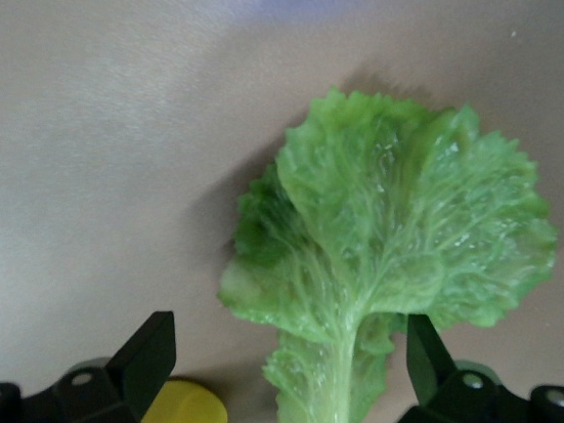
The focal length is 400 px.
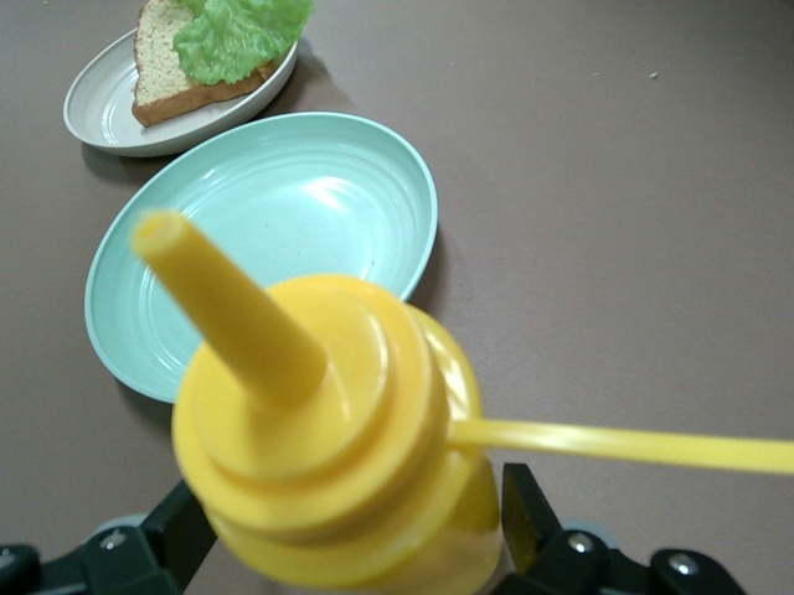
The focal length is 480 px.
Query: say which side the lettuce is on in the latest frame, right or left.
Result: left
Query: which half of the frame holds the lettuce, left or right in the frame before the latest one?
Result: right
